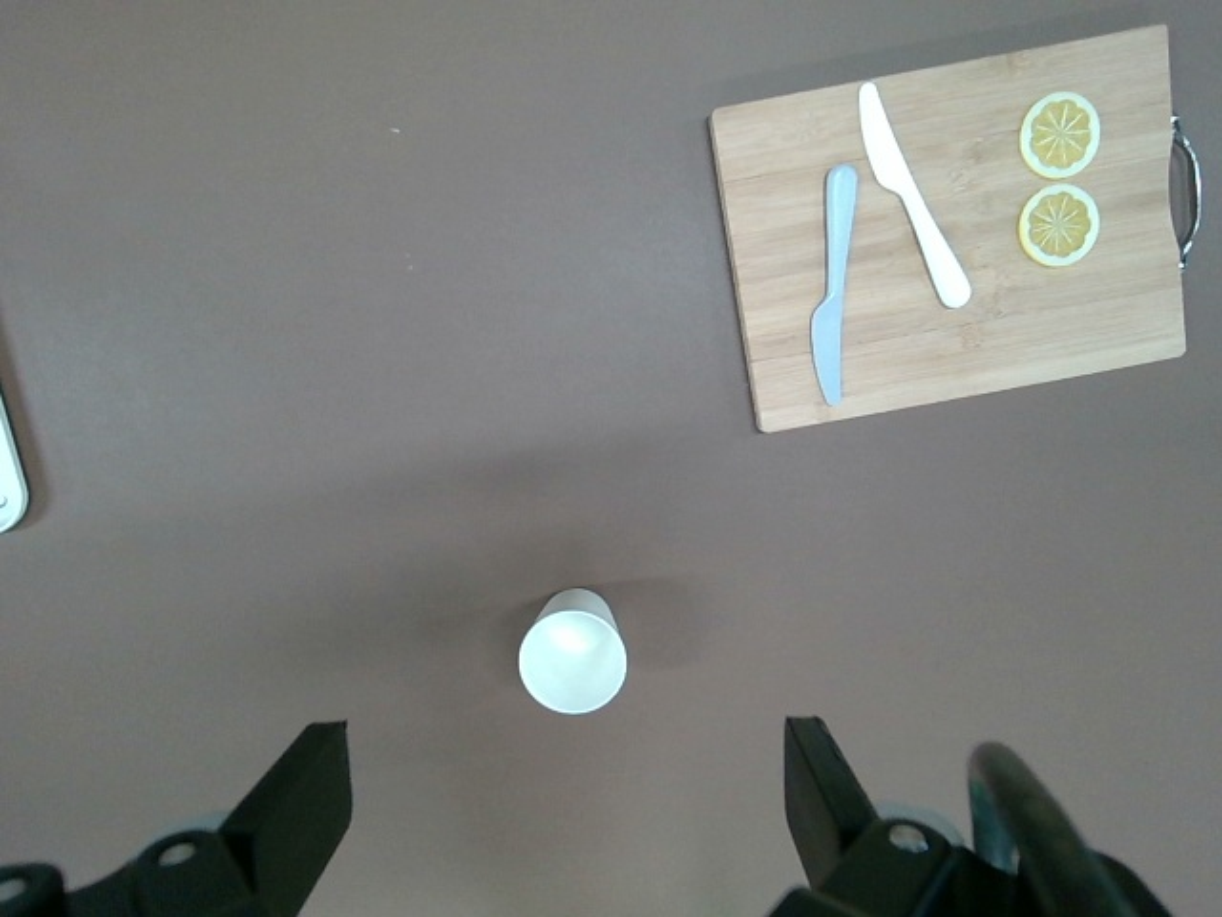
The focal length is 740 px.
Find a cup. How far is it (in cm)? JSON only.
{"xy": [569, 658], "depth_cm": 53.8}
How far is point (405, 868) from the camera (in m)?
0.63
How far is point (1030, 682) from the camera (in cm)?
61.2
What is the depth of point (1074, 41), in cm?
54.0
